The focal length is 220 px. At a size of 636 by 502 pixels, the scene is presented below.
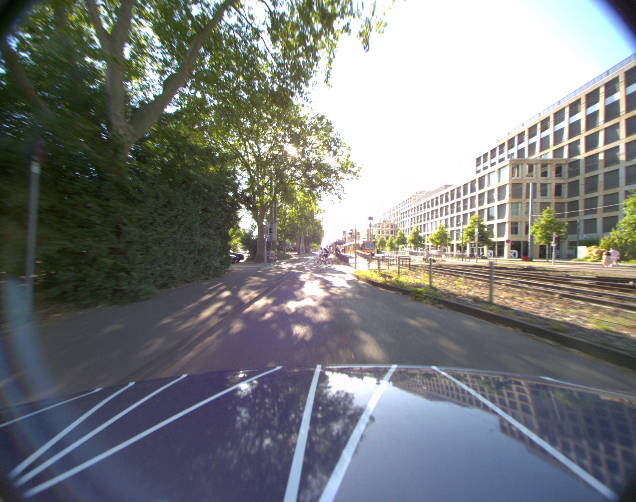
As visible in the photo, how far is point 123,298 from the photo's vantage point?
5.45 meters

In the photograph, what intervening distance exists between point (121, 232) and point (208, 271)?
13.6 feet

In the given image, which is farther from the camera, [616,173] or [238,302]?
[616,173]

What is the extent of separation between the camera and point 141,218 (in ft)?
19.4

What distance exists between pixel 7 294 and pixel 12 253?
6.36 ft

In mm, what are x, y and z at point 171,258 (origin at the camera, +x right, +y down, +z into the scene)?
(-4908, 184, 7442)

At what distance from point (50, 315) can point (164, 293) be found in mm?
2764

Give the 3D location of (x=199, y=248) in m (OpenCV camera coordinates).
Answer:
(-4.75, -0.21, 8.88)

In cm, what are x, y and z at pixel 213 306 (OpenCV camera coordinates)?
(-283, 140, 595)

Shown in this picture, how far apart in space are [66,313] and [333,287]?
24.4 feet

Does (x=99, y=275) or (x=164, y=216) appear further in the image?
(x=164, y=216)

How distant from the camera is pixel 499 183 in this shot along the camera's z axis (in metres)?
45.1

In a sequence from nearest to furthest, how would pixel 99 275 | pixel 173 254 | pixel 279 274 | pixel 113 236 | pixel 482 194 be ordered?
1. pixel 99 275
2. pixel 113 236
3. pixel 173 254
4. pixel 279 274
5. pixel 482 194

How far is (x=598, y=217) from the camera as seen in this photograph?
1489 inches

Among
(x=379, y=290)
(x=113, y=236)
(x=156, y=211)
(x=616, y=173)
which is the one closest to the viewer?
(x=113, y=236)

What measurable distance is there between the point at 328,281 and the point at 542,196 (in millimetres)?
54594

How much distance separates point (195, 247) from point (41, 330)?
183 inches

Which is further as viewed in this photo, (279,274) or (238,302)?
(279,274)

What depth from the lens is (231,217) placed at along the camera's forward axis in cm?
1281

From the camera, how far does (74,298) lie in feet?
16.5

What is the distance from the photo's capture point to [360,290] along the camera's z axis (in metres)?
8.59

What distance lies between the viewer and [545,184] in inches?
1750

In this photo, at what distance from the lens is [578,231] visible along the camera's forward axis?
4086 cm
